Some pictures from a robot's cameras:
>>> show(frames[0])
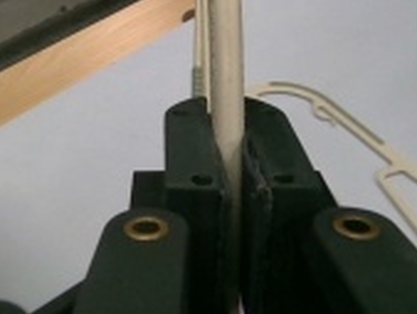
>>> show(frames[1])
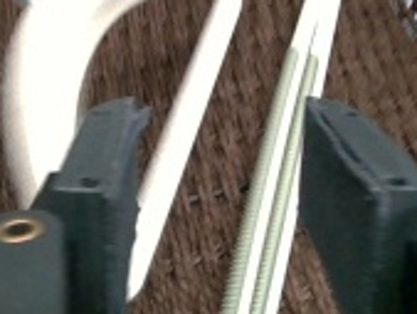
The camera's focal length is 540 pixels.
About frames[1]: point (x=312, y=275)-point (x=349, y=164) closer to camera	point (x=349, y=164)
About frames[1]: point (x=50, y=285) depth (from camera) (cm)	6.0
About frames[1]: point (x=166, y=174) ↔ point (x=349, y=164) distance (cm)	16.5
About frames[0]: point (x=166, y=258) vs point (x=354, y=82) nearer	point (x=166, y=258)
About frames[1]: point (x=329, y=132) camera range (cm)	9.3
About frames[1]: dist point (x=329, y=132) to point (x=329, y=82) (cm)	19.4
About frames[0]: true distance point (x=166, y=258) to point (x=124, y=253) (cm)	0.5
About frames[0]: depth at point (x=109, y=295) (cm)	6.1
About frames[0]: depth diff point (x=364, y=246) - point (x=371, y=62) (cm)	-47.8
